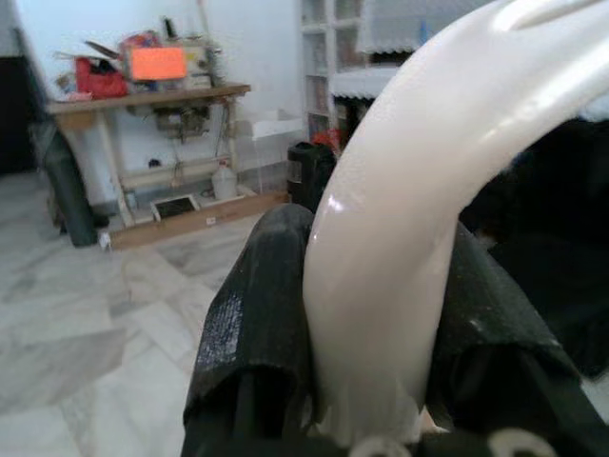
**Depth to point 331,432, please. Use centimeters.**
6.4

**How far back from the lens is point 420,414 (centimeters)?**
6.5

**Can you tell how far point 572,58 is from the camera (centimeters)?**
5.9

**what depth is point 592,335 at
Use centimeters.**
96.8

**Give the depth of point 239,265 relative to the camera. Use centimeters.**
7.5

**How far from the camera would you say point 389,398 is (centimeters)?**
6.1

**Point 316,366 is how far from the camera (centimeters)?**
6.1

